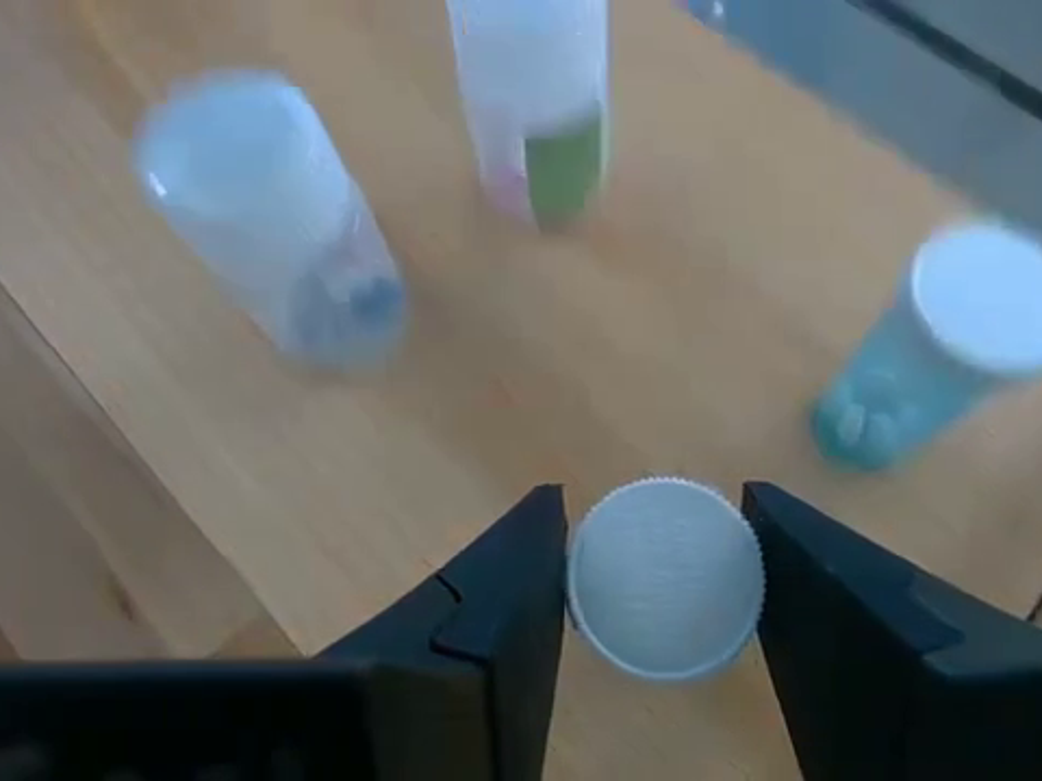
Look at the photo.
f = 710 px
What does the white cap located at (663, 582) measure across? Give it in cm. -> Roughly 2.4 centimeters.
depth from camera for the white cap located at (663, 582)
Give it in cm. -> It's about 8.7 centimeters away.
